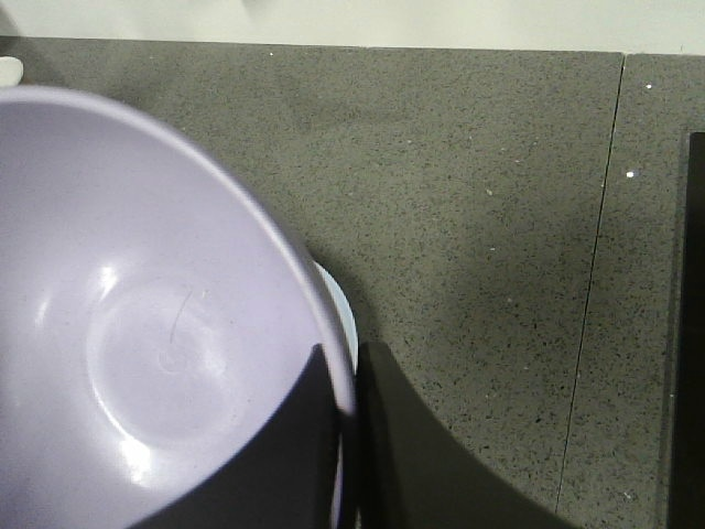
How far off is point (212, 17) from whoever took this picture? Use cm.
68.3 centimeters.
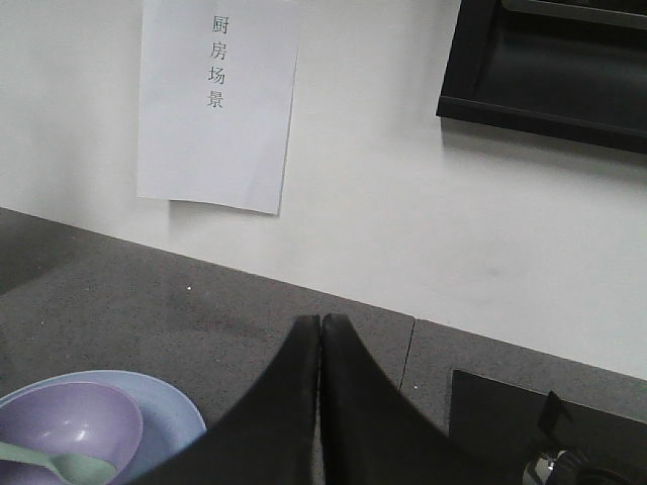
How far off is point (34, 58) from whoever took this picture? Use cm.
76.9 centimeters.
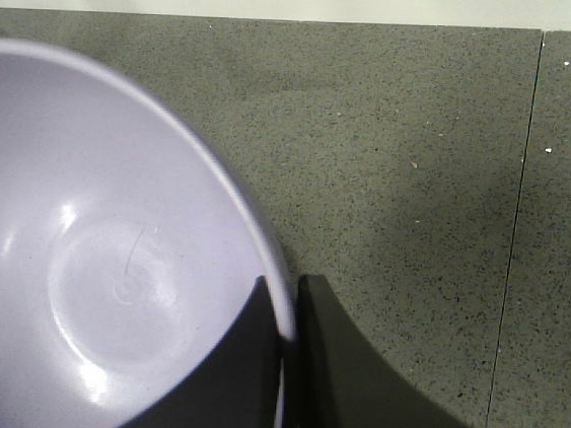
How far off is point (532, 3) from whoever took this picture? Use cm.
47.9 centimeters.
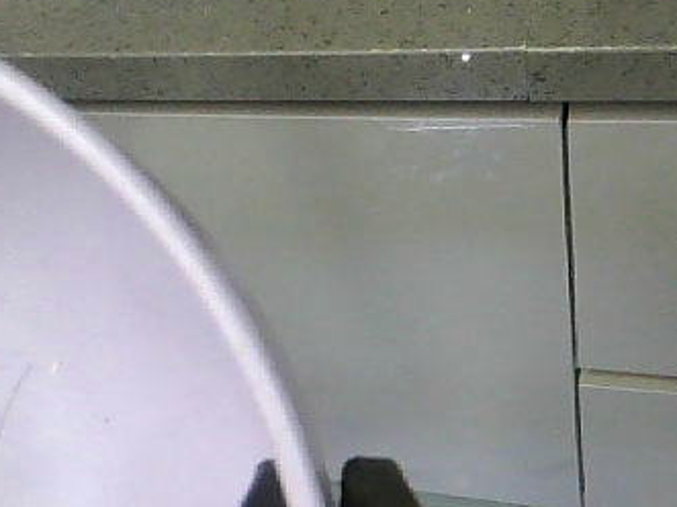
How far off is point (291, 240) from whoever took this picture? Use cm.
75.9 centimeters.
